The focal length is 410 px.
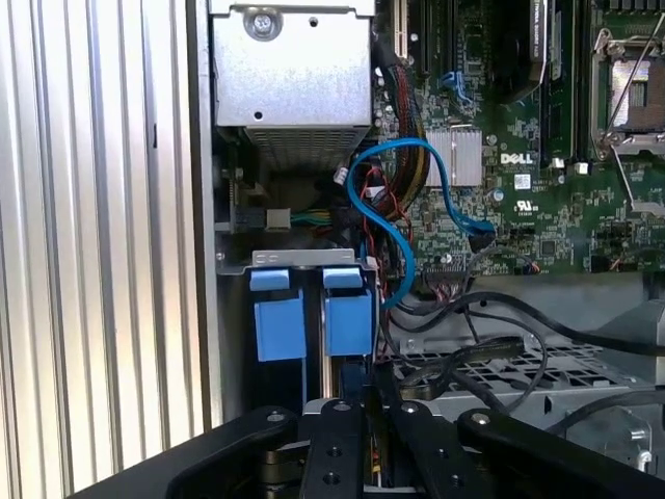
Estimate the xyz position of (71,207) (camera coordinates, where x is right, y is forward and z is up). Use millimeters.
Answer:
(-199, 312, 36)

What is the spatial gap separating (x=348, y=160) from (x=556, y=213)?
0.621ft

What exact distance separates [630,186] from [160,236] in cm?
38.4

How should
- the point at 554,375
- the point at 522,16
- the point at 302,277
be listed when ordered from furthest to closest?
the point at 554,375
the point at 522,16
the point at 302,277

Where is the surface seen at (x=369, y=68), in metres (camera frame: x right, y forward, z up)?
(0.015, 0.167, 0.076)

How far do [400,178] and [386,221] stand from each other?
54 millimetres

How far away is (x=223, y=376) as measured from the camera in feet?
0.581

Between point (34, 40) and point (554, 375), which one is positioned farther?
point (34, 40)

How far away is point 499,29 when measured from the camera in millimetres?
291

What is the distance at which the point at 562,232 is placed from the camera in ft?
1.093

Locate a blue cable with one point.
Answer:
(403, 247)

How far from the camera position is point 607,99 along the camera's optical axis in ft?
1.070

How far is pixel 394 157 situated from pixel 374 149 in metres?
0.106

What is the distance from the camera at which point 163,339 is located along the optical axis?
1.070 ft

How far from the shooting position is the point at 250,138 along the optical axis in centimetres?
18.5

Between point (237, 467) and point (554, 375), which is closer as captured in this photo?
point (237, 467)

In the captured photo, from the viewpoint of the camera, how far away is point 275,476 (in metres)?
0.108

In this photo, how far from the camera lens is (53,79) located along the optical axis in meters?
0.306
